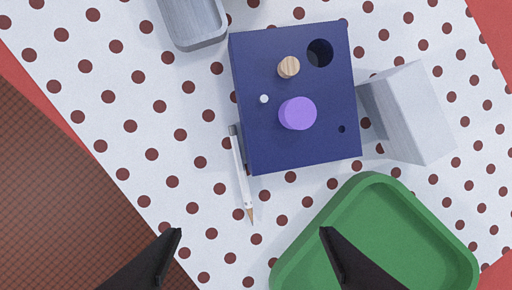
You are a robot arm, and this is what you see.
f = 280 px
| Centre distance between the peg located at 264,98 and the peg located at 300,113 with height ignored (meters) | 0.026 m |
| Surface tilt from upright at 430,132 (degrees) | 90 degrees |
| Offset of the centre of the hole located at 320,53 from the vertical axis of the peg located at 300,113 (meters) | 0.051 m |
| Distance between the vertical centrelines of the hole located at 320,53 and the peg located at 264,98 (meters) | 0.057 m |
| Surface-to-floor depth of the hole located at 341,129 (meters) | 0.004 m |
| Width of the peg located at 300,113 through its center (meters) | 0.023 m |
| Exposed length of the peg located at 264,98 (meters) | 0.008 m |
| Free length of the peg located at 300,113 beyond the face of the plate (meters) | 0.020 m |
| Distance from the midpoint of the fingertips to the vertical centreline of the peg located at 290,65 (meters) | 0.095 m |
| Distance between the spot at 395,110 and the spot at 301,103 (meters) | 0.079 m |
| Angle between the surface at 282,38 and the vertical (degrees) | 90 degrees |
